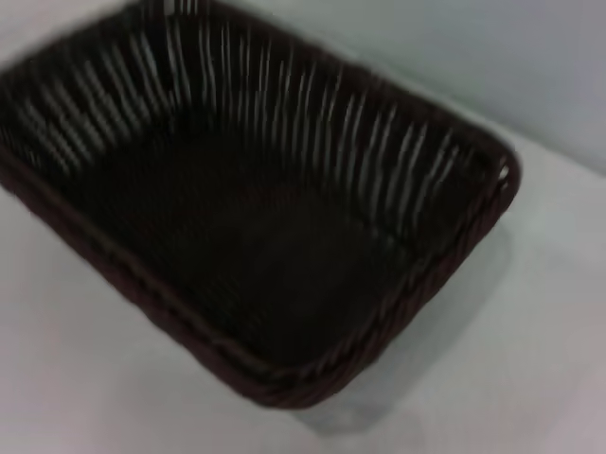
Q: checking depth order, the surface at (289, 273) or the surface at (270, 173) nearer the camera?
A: the surface at (289, 273)
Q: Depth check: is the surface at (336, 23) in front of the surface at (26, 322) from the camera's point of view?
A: no
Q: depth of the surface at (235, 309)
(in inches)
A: around 15.2 inches
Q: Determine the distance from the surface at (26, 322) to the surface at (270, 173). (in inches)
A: around 8.1 inches
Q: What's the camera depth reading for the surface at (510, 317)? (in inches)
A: around 14.9 inches
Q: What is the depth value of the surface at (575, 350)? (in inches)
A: around 14.4 inches
